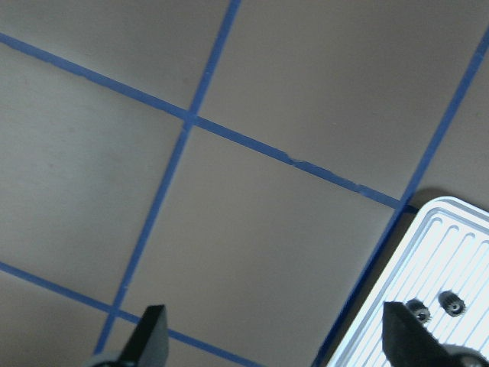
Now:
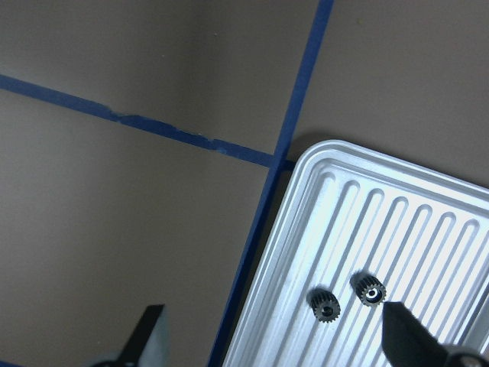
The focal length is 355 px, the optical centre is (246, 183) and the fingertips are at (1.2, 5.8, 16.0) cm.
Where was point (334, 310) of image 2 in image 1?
[426, 316]
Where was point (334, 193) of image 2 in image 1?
[439, 232]
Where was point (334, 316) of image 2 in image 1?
[425, 320]
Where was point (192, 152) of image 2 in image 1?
[342, 192]
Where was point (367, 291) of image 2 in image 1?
[452, 305]
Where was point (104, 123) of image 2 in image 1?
[282, 165]
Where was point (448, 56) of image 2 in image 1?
out of view
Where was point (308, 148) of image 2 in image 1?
[430, 200]
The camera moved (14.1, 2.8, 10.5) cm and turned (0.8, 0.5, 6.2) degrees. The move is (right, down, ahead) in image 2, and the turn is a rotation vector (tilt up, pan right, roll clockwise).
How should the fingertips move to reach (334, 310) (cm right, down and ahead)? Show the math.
Same point in image 1: (426, 316)
Lens distortion: small
With the camera's turn undone = (426, 316) rotated by (-0.8, -0.5, -6.2) degrees = (437, 301)
Disparity in x = 437 − 334 = 103 px
Pixels from centre = 437 − 246 = 191 px
Depth = (focal length × move right − pixels from centre × move ahead) / disparity = (355 × 14.1 − 191 × 10.5) / 103 = (5005.5 − 2005.5) / 103 = 3000 / 103 = 29.1 cm
Right of the camera = (x − centre x) × depth / focal length = (334 − 246) × 29.1 / 355 = 7.2 cm
Down from the camera = (y − centre y) × depth / focal length = (310 − 183) × 29.1 / 355 = 10.4 cm
Offset = (right, down, depth) − fingertips = (7.2, 10.4, 29.1) − (1.2, 5.8, 16.0) = (6.0, 4.6, 13.1) cm
Is that point where the fingertips would close? no
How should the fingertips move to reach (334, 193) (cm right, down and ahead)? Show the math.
Same point in image 1: (439, 232)
Lens distortion: small
With the camera's turn undone = (439, 232) rotated by (-0.8, -0.5, -6.2) degrees = (440, 216)
Disparity in x = 440 − 334 = 106 px
Pixels from centre = 440 − 246 = 194 px
Depth = (focal length × move right − pixels from centre × move ahead) / disparity = (355 × 14.1 − 194 × 10.5) / 106 = (5005.5 − 2037) / 106 = 2968.5 / 106 = 28.0 cm
Right of the camera = (x − centre x) × depth / focal length = (334 − 246) × 28.0 / 355 = 6.9 cm
Down from the camera = (y − centre y) × depth / focal length = (193 − 183) × 28.0 / 355 = 0.8 cm
Offset = (right, down, depth) − fingertips = (6.9, 0.8, 28.0) − (1.2, 5.8, 16.0) = (5.7, -5.0, 12.0) cm
Is that point where the fingertips would close? no
